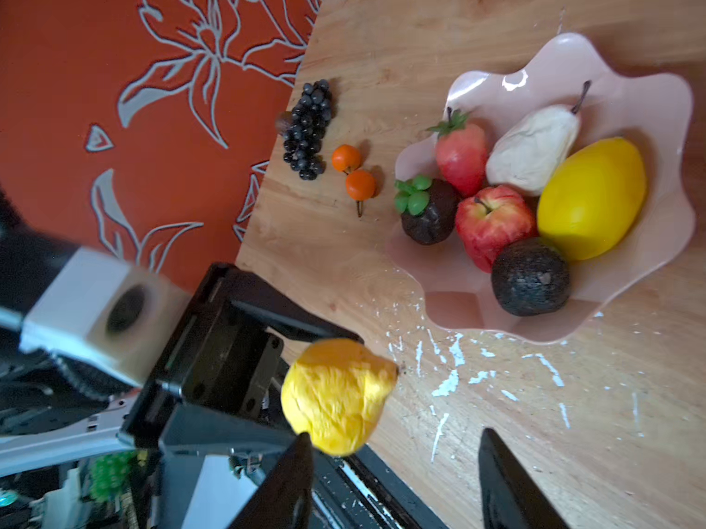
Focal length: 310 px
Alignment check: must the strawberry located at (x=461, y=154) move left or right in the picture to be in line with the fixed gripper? Left
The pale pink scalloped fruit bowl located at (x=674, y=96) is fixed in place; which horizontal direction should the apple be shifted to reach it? Right
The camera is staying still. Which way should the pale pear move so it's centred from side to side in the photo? Left
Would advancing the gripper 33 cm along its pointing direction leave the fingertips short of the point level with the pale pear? No
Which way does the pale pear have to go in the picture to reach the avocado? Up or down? Down
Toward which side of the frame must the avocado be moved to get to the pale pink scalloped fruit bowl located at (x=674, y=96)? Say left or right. Right
